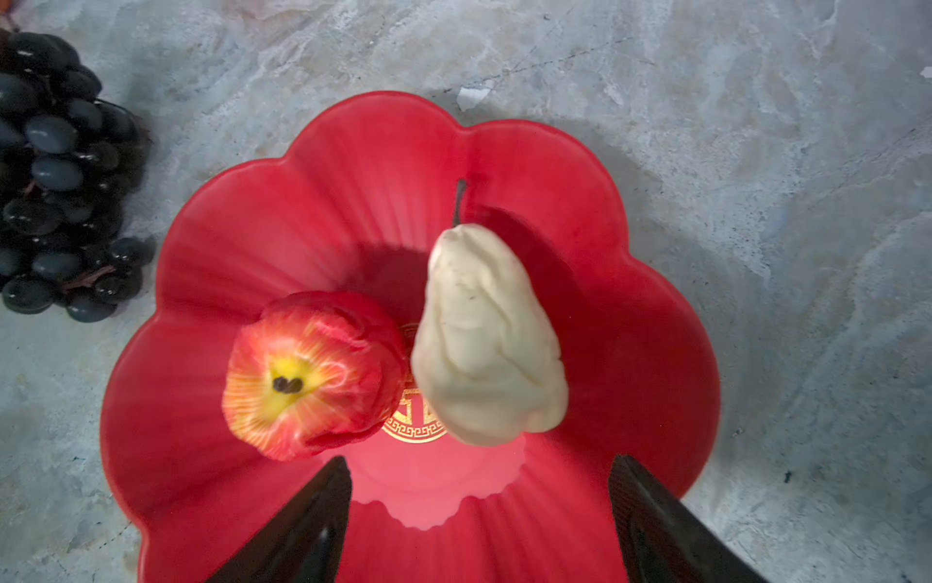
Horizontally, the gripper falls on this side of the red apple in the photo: right
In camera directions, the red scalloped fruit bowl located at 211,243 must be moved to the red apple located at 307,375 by 6.8cm to the right, 5.1cm down and 4.0cm back.
